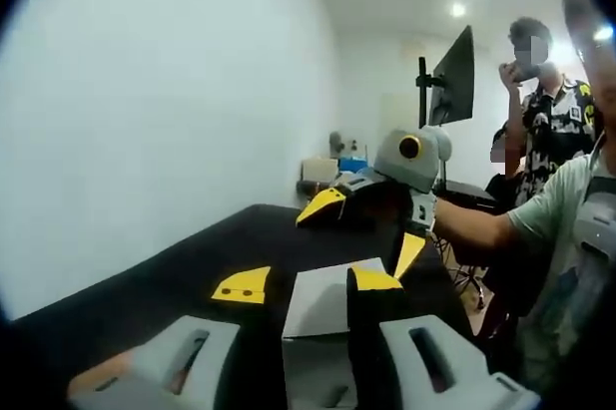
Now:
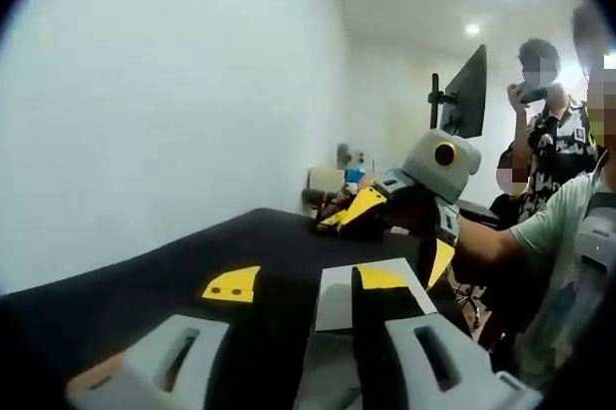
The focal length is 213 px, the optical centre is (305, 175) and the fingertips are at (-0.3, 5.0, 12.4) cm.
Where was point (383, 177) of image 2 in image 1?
[351, 176]
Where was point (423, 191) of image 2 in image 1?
[396, 184]
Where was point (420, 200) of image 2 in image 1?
[393, 193]
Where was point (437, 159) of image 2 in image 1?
[403, 153]
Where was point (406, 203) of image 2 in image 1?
[377, 197]
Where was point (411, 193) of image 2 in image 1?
[382, 188]
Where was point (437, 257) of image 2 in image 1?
[404, 251]
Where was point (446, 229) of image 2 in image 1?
[418, 221]
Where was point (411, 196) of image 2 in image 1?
[383, 190]
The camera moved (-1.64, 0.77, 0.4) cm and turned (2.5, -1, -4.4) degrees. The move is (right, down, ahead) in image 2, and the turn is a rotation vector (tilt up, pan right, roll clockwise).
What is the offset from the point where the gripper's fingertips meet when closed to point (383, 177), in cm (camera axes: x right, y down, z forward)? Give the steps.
Match in image 1: (351, 176)
Lens distortion: too large to triangulate
Depth ~ 21.8 cm
Right of the camera ~ 8.4 cm
Down from the camera ~ 0.2 cm
Offset = (right, down, depth) - fingertips = (8.4, 0.2, 21.8) - (-0.3, 5.0, 12.4) = (8.7, -4.8, 9.4) cm
If I closed now, would that point be between the fingertips? no
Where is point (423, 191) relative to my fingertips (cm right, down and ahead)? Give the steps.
Match in image 1: (396, 184)
Lens distortion: too large to triangulate
Depth ~ 22.0 cm
Right of the camera ~ 13.8 cm
Down from the camera ~ 1.8 cm
Offset = (right, down, depth) - fingertips = (13.8, 1.8, 22.0) - (-0.3, 5.0, 12.4) = (14.1, -3.2, 9.6) cm
If I closed now, would that point be between the fingertips? no
